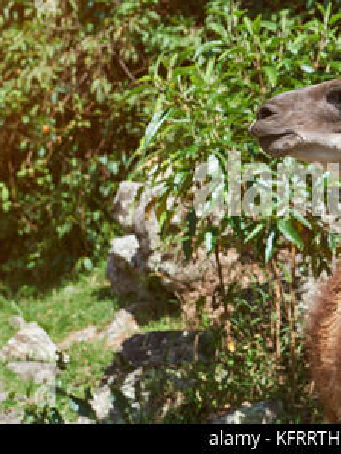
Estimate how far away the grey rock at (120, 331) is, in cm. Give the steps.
Opposite edges: (103, 342), (134, 316)
True size ≈ 30.5 cm
Size in pixels = sqrt((134 - 103)^2 + (342 - 316)^2) = 40 px
Focal length ≈ 750 px
Distance = focal length * true size / size in pixels = 750 * 30.5 / 40 = 571.9 cm
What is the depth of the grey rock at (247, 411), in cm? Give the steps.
Opposite edges: (213, 418), (279, 417)
True size ≈ 34.1 cm
Size in pixels = sqrt((279 - 213)^2 + (418 - 417)^2) = 66 px
Distance = focal length * true size / size in pixels = 750 * 34.1 / 66 = 387.5 cm
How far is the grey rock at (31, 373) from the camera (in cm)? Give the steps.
Opposite edges: (6, 367), (56, 367)
True size ≈ 34.9 cm
Size in pixels = 56 - 6 = 50 px
Distance = focal length * true size / size in pixels = 750 * 34.9 / 50 = 523.5 cm
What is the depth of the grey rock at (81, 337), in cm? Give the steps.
Opposite edges: (58, 344), (100, 329)
True size ≈ 34.5 cm
Size in pixels = sqrt((100 - 58)^2 + (344 - 329)^2) = 45 px
Distance = focal length * true size / size in pixels = 750 * 34.5 / 45 = 575.0 cm
